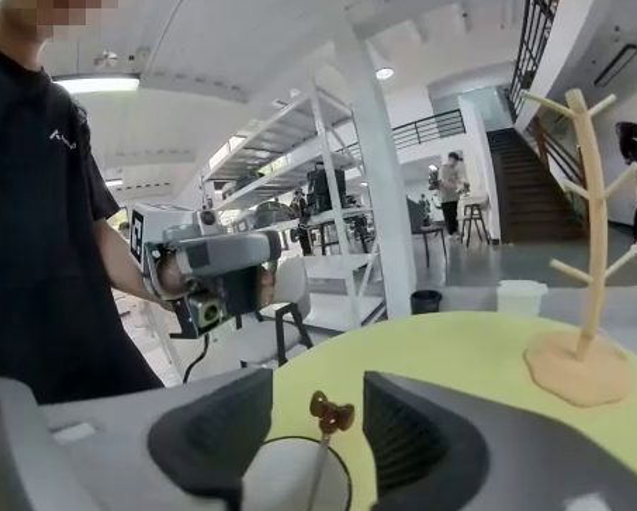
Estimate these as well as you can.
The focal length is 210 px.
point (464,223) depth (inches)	127
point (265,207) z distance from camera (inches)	84
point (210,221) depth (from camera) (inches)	9
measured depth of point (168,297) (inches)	8
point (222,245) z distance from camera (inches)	7
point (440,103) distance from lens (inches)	225
